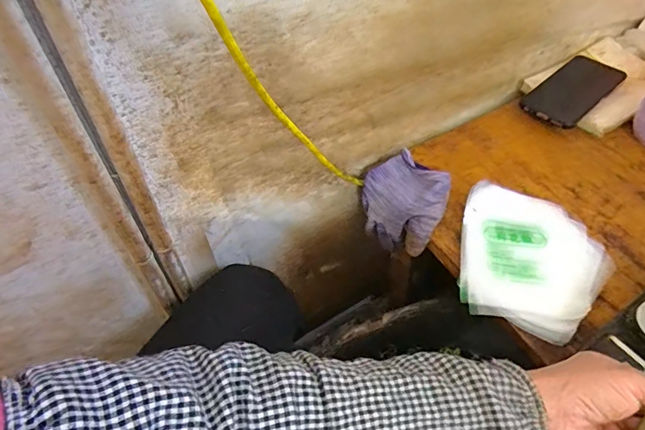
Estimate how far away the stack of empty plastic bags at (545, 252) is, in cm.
45.1
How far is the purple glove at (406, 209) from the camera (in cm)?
54.4
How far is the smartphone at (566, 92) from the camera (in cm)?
62.0
